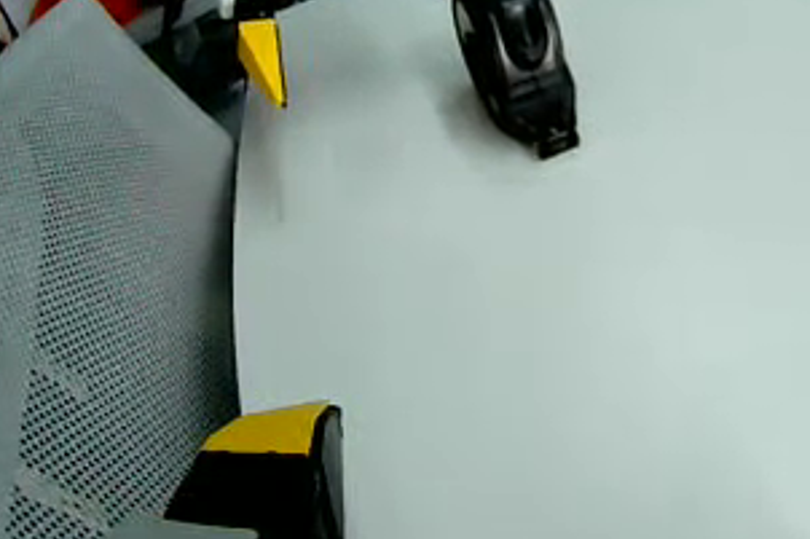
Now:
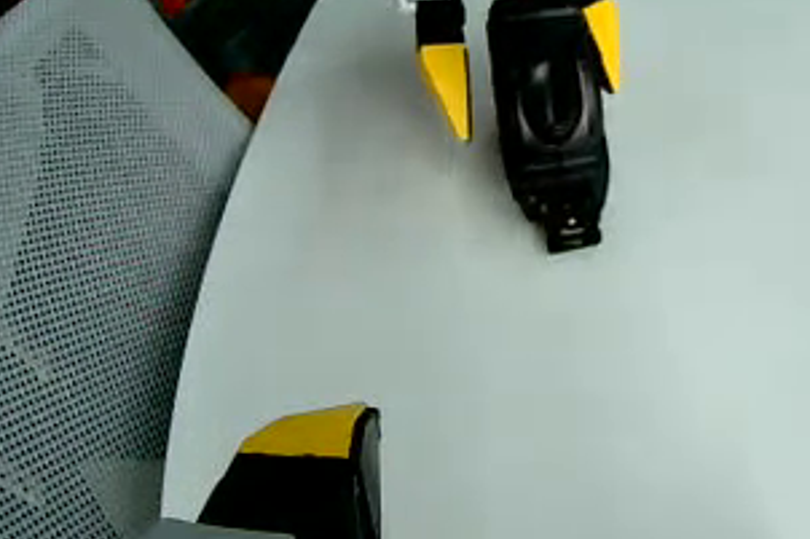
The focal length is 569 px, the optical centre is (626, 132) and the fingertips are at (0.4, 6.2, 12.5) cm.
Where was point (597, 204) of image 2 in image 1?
[571, 115]
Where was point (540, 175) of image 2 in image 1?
[523, 99]
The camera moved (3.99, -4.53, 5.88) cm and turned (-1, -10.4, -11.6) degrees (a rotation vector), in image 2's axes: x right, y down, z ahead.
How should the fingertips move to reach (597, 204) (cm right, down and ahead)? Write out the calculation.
Match in image 1: (571, 115)
Lens distortion: small
Corrected for the turn = (571, 115) rotated by (1, 10.4, 11.6) degrees = (679, 105)
Shift in y = 105 − 204 = -99 px
Pixels from centre = 105 − 132 = -27 px
Depth = (focal length × move down − pixels from centre × move ahead) ÷ shift = (569 × (-4.53) − (-27) × 5.88) ÷ (-99) = (-2577.57 − (-158.76)) ÷ (-99) = -2418.81 ÷ (-99) = 24.4 cm
Right of the camera = (x − centre x) × depth ÷ focal length = (597 − 626) × 24.4 ÷ 569 = -1.2 cm
Down from the camera = (y − centre y) × depth ÷ focal length = (204 − 132) × 24.4 ÷ 569 = 3.1 cm
From the fingertips = (right, down, depth) − fingertips = (-1.2, 3.1, 24.4) − (0.4, 6.2, 12.5) = (-1.6, -3.1, 11.9) cm
If I closed now, would that point be between the fingertips? no
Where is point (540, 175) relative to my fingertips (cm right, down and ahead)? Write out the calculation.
Match in image 1: (523, 99)
Lens distortion: small
Corrected for the turn = (523, 99) rotated by (1, 10.4, 11.6) degrees = (636, 80)
Shift in x = 636 − 540 = 96 px
Pixels from centre = 636 − 626 = 10 px
Depth = (focal length × move right − pixels from centre × move ahead) ÷ shift = (569 × 3.99 − 10 × 5.88) ÷ 96 = (2270.31 − 58.8) ÷ 96 = 2211.51 ÷ 96 = 23.0 cm
Right of the camera = (x − centre x) × depth ÷ focal length = (540 − 626) × 23.0 ÷ 569 = -3.5 cm
Down from the camera = (y − centre y) × depth ÷ focal length = (175 − 132) × 23.0 ÷ 569 = 1.7 cm
From the fingertips = (right, down, depth) − fingertips = (-3.5, 1.7, 23.0) − (0.4, 6.2, 12.5) = (-3.9, -4.5, 10.5) cm
If I closed now, would that point be between the fingertips? no
